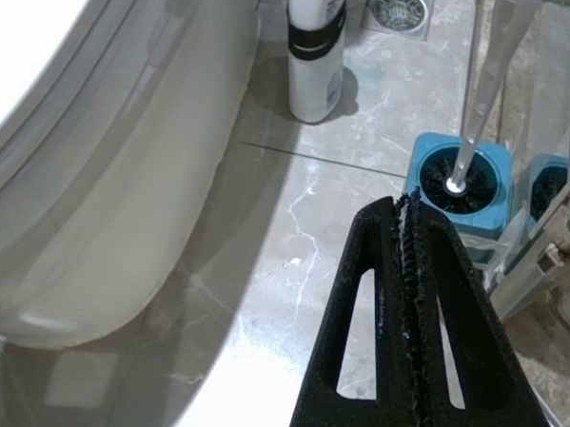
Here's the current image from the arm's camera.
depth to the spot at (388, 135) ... 81.4 cm
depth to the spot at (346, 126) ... 81.0 cm
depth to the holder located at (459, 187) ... 59.1 cm
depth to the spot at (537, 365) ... 61.4 cm
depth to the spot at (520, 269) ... 51.5 cm
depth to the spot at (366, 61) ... 85.8 cm
